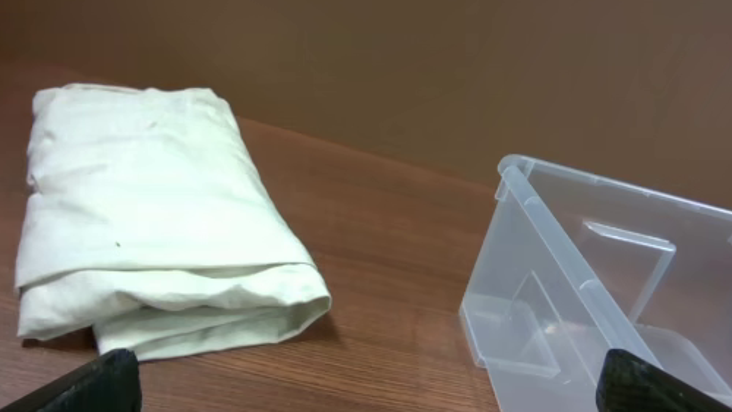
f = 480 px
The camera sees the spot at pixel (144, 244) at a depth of 0.299 meters.
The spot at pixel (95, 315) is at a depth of 0.265 meters.
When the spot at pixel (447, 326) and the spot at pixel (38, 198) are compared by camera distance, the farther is the spot at pixel (447, 326).
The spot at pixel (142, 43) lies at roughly 0.559 meters from the camera.
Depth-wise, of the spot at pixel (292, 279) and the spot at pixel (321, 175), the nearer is the spot at pixel (292, 279).
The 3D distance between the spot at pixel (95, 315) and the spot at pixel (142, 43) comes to 0.404 meters.
